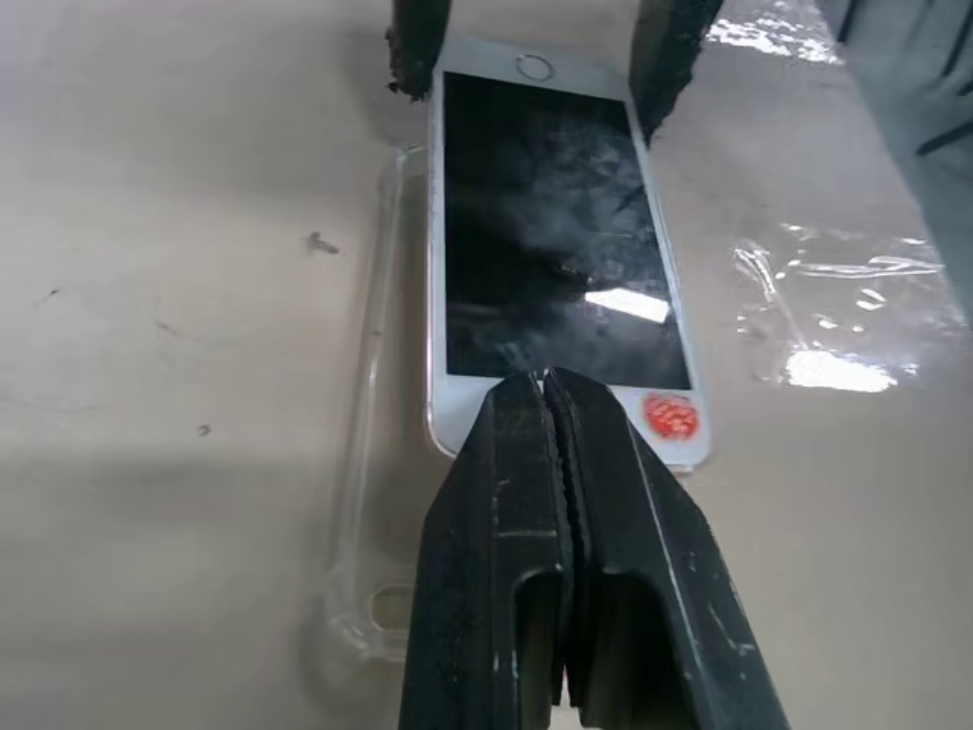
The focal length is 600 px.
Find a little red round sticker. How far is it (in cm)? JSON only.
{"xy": [671, 414], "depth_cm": 11.6}
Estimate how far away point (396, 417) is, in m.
0.117
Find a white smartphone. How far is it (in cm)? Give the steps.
Pixel: (552, 272)
Opposite edges: (427, 253), (671, 253)
Size in the image = 671 - 427 = 244 px
True size ~ 5.5 cm
Depth = focal length * true size / size in the image = 600 * 5.5 / 244 = 13.5 cm
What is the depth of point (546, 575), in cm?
5.8
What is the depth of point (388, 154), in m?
0.158
